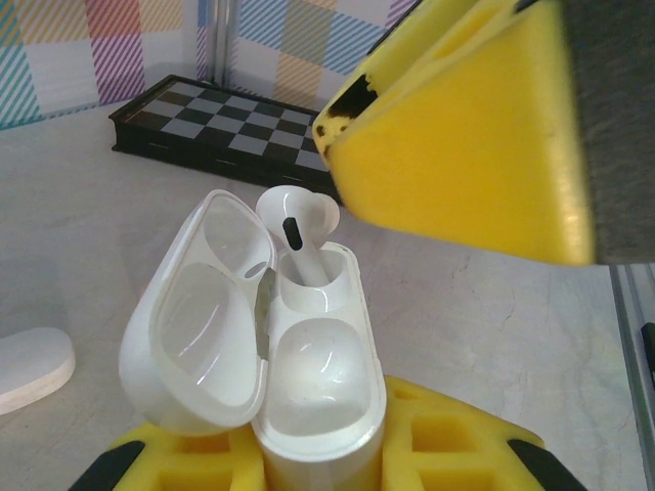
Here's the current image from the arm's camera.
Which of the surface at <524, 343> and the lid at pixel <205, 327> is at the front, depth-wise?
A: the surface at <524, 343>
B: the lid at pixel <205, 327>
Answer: B
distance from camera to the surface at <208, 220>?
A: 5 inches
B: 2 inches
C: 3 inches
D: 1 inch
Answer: C
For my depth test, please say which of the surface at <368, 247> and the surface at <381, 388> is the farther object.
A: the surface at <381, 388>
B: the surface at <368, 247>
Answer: B
